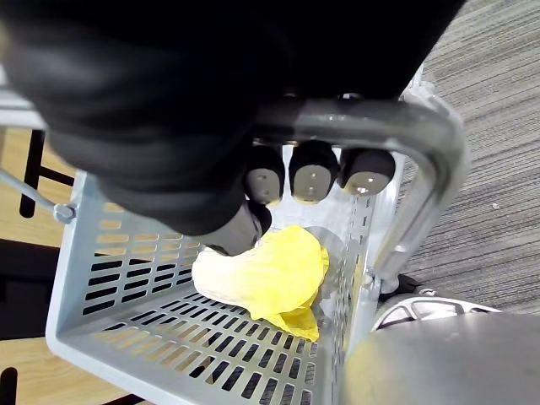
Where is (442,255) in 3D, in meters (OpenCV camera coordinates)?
(0.347, 0.083, 0.493)

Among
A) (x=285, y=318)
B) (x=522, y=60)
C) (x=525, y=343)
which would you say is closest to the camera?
(x=525, y=343)

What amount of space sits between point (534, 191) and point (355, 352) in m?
0.547

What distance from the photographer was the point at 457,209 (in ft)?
1.605

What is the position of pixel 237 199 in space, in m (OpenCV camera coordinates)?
(-0.008, -0.004, 0.080)

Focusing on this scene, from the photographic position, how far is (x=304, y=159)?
0.083 meters

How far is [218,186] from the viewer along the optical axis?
0.224 ft

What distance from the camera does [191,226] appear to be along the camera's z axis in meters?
0.077

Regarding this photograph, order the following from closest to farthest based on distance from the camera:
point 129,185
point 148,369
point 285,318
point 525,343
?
point 129,185
point 525,343
point 148,369
point 285,318

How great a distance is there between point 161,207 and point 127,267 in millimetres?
279

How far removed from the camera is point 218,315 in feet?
1.072

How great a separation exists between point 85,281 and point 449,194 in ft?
1.031

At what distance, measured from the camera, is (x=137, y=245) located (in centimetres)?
30.6

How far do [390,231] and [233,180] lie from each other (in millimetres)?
77

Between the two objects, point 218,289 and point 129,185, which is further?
point 218,289

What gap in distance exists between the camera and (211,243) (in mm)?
93

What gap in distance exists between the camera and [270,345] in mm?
282

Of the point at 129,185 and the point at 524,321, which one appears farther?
the point at 524,321

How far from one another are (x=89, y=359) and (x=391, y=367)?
24.7cm

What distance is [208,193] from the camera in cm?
6.8

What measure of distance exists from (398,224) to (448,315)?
0.089 m

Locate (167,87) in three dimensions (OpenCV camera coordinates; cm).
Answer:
(-1.7, -2.3, 4.6)
